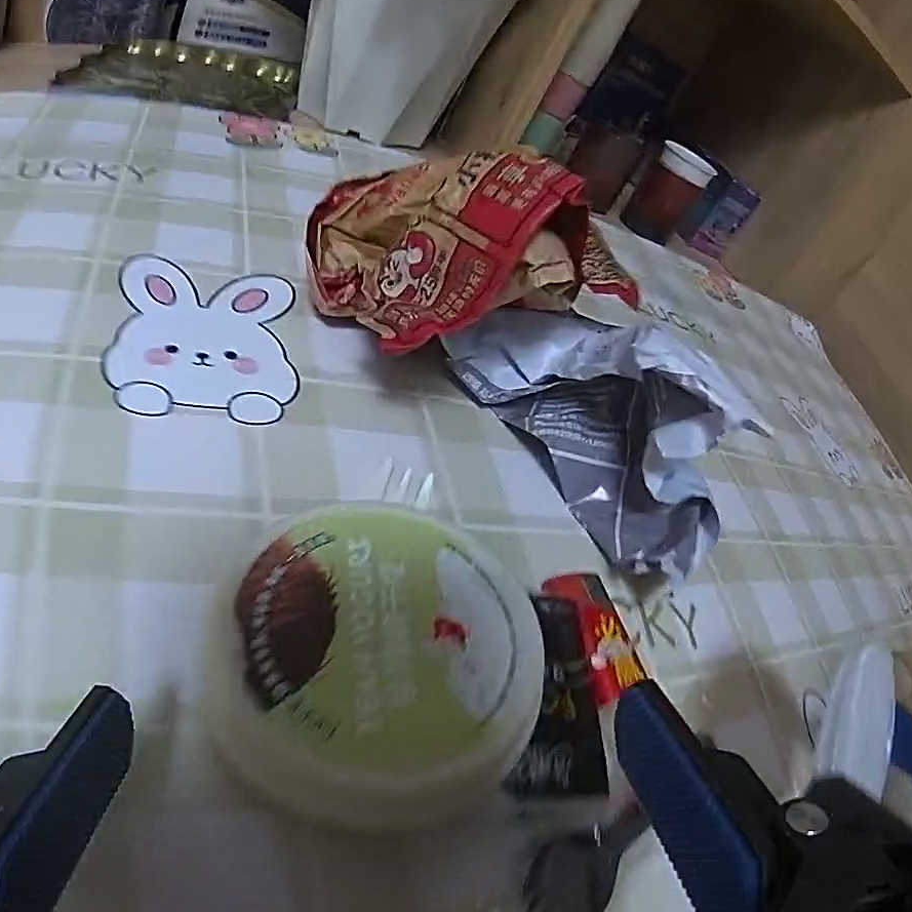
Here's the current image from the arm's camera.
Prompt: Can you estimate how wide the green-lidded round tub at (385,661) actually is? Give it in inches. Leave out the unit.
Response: 3.1

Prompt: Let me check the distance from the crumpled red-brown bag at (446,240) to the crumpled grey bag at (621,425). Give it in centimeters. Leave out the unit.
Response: 9.4

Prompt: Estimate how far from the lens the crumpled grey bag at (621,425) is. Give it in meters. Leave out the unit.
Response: 0.221

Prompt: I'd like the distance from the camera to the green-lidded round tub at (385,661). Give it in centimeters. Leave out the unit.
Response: 14.2

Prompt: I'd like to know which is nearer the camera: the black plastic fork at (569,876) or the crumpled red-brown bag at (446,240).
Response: black plastic fork

